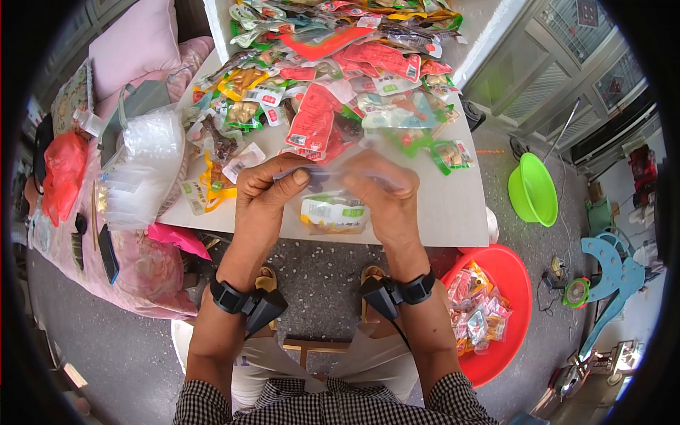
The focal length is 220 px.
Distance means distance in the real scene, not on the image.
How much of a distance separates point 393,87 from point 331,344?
841 mm

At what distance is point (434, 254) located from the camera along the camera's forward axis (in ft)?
2.88

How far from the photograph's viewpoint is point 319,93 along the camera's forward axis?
14.55 inches

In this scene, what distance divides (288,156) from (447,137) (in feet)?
1.37

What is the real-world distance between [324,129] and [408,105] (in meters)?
0.17

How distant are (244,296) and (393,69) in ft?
1.36

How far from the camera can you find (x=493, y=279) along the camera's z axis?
0.81m

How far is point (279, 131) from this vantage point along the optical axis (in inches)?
15.40

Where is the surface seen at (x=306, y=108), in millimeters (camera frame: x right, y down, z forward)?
(-64, -194, 366)

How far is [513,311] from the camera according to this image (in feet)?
2.51

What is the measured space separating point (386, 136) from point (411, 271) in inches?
11.31

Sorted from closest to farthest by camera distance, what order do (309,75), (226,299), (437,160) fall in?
1. (226,299)
2. (309,75)
3. (437,160)

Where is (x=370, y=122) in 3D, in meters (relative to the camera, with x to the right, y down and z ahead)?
(0.051, -0.157, 0.352)

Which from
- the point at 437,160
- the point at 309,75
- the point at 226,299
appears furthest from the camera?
the point at 437,160

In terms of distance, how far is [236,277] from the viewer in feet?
0.73

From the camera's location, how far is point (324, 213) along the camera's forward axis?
25.1 cm

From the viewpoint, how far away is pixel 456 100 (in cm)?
50.2

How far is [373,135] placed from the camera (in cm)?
41.9

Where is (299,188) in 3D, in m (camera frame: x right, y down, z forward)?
(-0.040, -0.023, 0.204)

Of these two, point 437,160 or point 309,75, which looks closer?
point 309,75

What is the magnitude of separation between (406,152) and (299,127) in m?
0.21

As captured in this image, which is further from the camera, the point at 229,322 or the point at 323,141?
the point at 323,141
